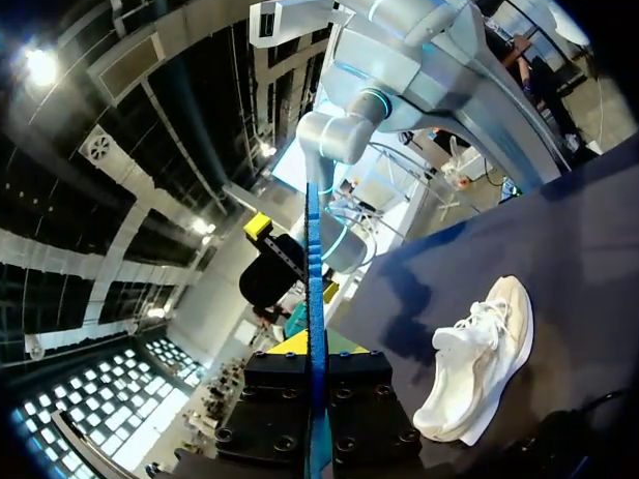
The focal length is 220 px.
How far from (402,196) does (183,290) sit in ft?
23.988

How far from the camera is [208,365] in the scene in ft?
19.840

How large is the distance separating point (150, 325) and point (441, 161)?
9334 mm

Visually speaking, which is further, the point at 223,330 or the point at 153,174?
the point at 223,330

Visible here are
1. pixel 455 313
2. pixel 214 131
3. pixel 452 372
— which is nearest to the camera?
pixel 452 372

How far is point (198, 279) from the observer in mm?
6689

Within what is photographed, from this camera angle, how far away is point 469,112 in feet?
1.615

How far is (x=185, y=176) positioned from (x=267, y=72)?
321.6 centimetres

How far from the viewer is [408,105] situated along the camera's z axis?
21.98 inches

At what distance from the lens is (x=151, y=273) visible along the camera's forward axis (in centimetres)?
477.6

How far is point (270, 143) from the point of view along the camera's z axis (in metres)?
6.429

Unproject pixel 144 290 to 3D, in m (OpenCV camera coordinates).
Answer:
(-5.174, 1.447, 4.813)

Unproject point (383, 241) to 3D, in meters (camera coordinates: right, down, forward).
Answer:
(0.986, 0.029, 3.273)

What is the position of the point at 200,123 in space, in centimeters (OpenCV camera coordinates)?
(-258.9, -254.7, 377.6)

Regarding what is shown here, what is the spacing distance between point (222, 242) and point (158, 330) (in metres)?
4.275

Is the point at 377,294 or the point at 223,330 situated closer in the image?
the point at 377,294

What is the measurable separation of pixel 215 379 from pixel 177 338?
2.022 meters

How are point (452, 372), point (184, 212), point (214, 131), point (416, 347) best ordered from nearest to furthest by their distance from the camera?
point (452, 372) → point (416, 347) → point (214, 131) → point (184, 212)

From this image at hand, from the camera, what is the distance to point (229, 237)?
7083 mm

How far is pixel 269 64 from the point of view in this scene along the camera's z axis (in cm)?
382.1

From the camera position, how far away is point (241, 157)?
19.410 feet

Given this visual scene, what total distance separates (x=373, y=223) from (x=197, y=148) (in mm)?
4340

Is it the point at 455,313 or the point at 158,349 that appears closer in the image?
the point at 455,313
